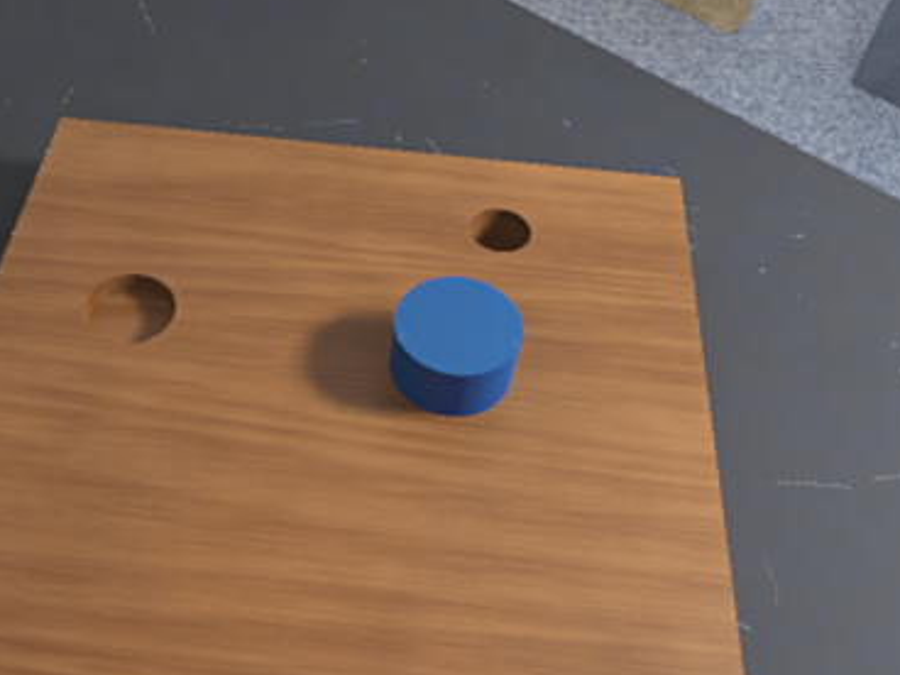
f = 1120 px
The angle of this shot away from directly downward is 40 degrees.
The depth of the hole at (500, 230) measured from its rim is 1.5 centimeters.
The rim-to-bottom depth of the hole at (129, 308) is 0.8 centimeters.
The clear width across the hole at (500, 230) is 2.0 centimeters.
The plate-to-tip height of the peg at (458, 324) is 1.9 centimeters.
